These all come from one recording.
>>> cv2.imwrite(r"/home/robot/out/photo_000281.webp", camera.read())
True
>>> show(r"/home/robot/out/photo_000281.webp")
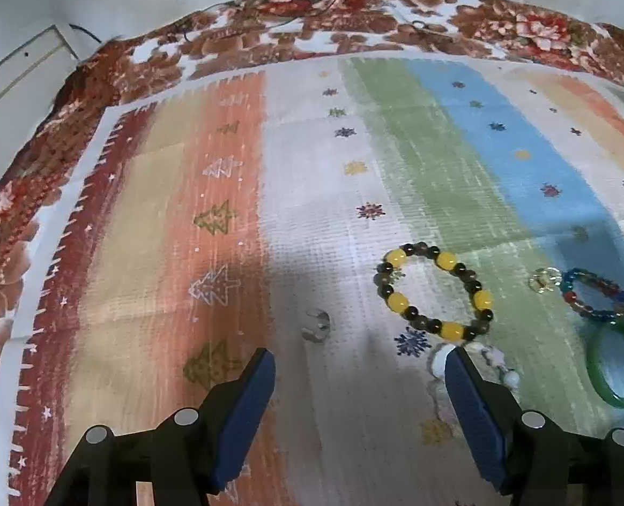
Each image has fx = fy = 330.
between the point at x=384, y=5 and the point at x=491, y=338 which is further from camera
point at x=384, y=5
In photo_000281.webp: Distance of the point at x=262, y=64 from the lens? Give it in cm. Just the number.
50.7
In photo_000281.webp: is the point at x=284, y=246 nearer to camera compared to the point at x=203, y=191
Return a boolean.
True
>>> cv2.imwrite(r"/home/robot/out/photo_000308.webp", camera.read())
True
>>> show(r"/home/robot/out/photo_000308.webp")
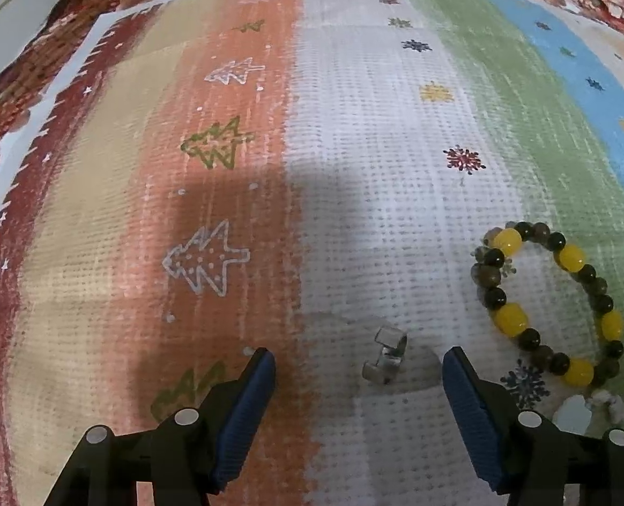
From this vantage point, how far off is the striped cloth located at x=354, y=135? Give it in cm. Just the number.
16.8
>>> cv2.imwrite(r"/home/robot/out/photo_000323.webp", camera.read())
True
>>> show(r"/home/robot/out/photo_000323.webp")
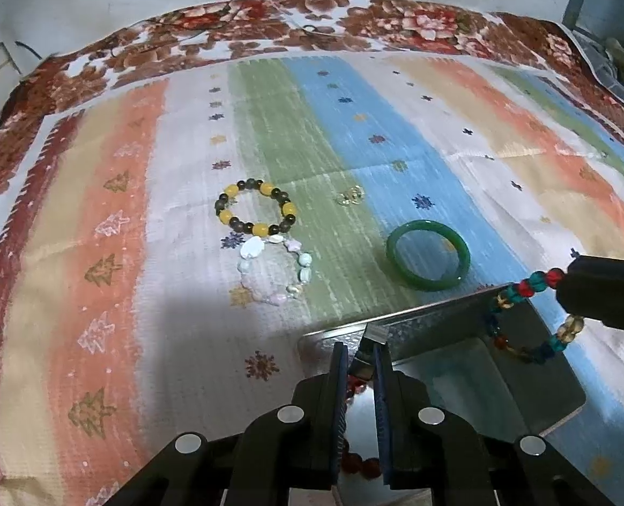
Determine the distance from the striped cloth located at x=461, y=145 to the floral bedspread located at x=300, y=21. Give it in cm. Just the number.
63.8
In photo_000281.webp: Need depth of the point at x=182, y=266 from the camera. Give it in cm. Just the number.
25.9
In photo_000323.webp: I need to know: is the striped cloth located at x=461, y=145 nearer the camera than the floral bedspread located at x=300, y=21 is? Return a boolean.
True
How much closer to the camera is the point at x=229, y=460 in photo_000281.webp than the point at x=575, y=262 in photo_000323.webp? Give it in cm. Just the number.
3.6
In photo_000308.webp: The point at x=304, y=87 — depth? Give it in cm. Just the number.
18.9
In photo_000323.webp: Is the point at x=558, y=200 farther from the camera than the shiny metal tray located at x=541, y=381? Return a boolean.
True
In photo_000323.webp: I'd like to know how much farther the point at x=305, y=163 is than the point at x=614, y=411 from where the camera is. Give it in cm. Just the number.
20.2
